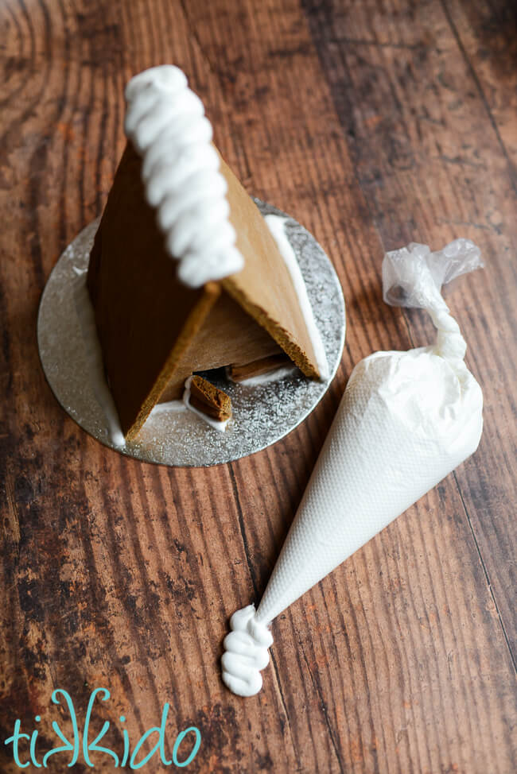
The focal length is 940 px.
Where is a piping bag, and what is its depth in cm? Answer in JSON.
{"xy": [374, 449], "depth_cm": 51.4}
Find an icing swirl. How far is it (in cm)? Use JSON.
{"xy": [181, 174], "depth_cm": 42.8}
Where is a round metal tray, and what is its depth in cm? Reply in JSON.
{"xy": [173, 423], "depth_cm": 54.2}
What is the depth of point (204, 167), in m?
0.430
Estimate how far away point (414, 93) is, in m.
0.636
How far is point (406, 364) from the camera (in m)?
0.530
